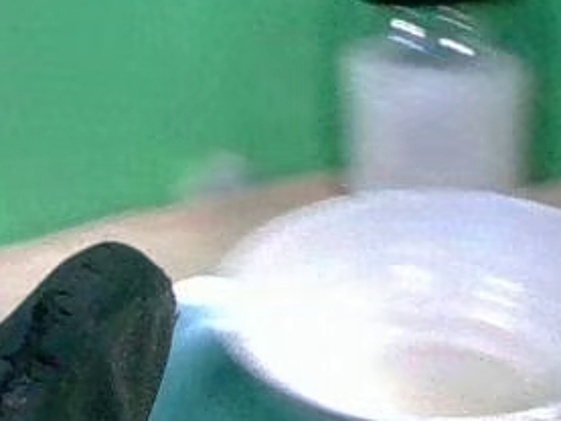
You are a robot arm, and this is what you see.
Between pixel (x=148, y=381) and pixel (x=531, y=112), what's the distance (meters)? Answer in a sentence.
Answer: It's about 0.384 metres.
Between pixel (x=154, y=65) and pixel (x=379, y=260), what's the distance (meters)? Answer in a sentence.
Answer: It's about 0.197 metres.
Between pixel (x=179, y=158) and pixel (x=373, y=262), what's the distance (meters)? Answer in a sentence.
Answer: It's about 0.188 metres.
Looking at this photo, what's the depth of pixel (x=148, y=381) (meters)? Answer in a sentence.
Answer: It's 0.094 metres away.
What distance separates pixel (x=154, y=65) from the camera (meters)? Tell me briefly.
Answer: 0.458 metres, roughly.
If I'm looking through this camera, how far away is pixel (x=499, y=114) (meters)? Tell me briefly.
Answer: Approximately 0.415 metres.
